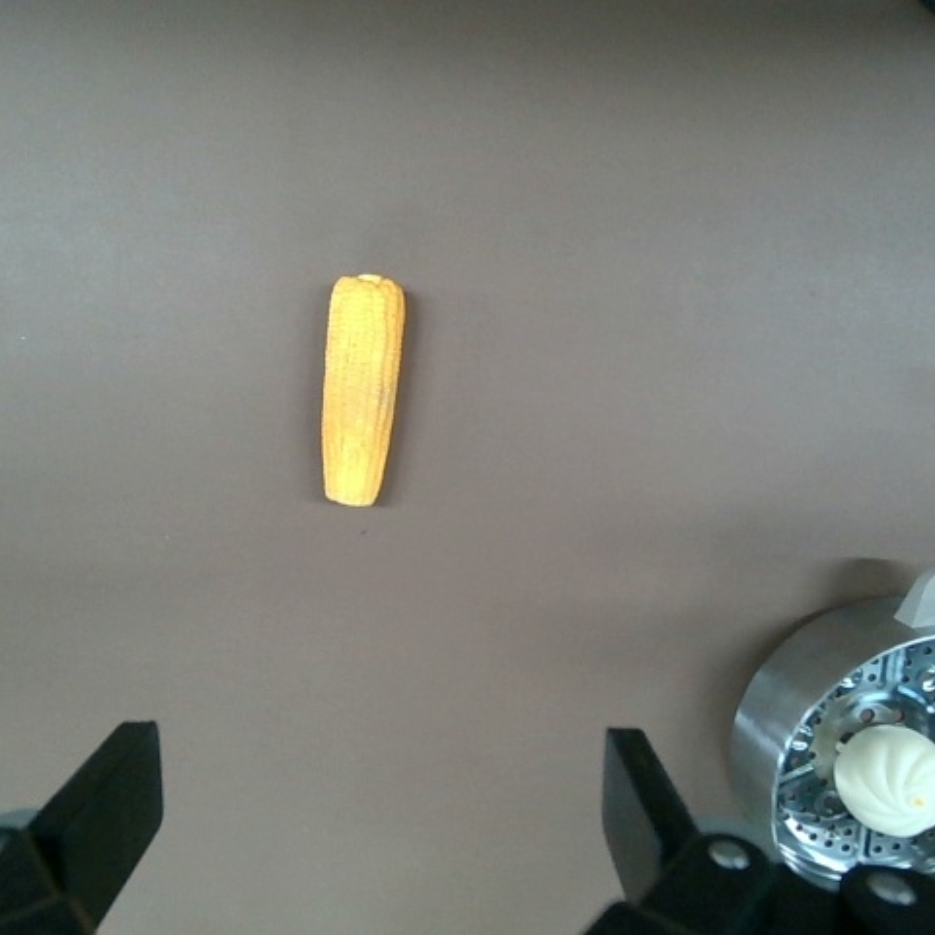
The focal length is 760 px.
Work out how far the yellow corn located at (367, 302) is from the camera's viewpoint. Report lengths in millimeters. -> Looks like 486 millimeters.
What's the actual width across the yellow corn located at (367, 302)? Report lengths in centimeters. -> Around 4.6 centimeters across.
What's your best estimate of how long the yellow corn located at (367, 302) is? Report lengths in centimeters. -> My estimate is 15.2 centimeters.
